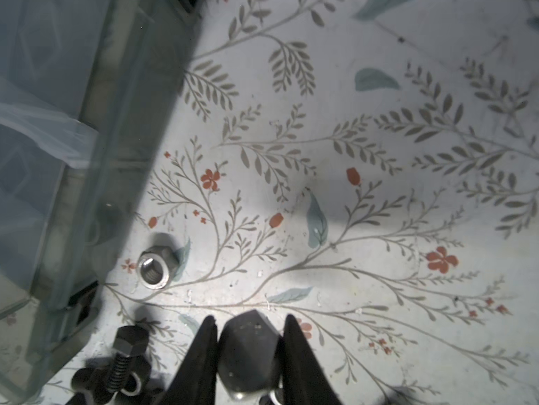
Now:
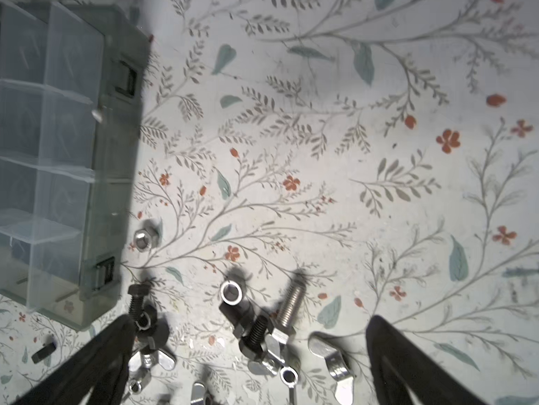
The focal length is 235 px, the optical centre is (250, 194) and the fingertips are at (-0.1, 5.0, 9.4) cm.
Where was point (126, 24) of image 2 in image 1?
out of view
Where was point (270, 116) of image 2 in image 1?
[445, 134]
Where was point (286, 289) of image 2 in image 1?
out of view
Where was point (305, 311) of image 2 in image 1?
out of view
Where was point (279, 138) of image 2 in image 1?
[447, 180]
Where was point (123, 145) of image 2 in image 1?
[148, 97]
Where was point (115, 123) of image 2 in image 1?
[149, 50]
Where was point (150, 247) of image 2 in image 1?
[164, 284]
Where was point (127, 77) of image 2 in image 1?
out of view
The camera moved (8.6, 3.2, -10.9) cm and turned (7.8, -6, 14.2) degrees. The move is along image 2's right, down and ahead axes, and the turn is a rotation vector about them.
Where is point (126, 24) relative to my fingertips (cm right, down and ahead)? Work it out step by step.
In image 1: out of view, so can't triangulate
Estimated depth ≈ 21.9 cm
Right of the camera ≈ -11.6 cm
Down from the camera ≈ -14.9 cm
From the fingertips = (right, down, depth) − fingertips = (-11.6, -14.9, 21.9) − (-0.1, 5.0, 9.4) = (-11.5, -19.9, 12.5) cm
Is that point where the fingertips would close? no
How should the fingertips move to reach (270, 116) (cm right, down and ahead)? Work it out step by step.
In image 1: (445, 134)
Lens distortion: small
Corrected for the turn = (445, 134) rotated by (-7.8, 6, -14.2) degrees = (462, 112)
Disparity in x = 462 − 270 = 192 px
Pixels from centre = 462 − 250 = 212 px
Depth = (focal length × move right − pixels from centre × move ahead) ÷ disparity = (235 × 8.6 − 212 × (-10.9)) ÷ 192 = (2021 − (-2310.8)) ÷ 192 = 4331.8 ÷ 192 = 22.6 cm
Right of the camera ≈ 1.9 cm
Down from the camera ≈ -7.0 cm
From the fingertips = (right, down, depth) − fingertips = (1.9, -7.0, 22.6) − (-0.1, 5.0, 9.4) = (2.0, -12.0, 13.2) cm
Is that point where the fingertips would close? no
